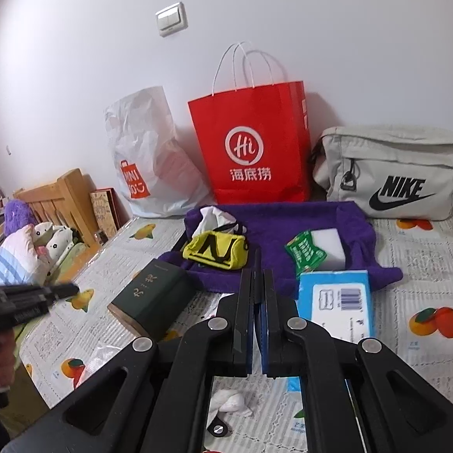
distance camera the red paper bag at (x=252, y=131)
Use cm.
Estimated at 46 cm.
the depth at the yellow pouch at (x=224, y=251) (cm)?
It's 42 cm away.
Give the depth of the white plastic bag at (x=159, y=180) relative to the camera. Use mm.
Its depth is about 512 mm.
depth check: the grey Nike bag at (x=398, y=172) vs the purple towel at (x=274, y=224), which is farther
The purple towel is deeper.
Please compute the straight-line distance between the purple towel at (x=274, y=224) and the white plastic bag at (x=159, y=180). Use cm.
Around 28 cm, point to point.
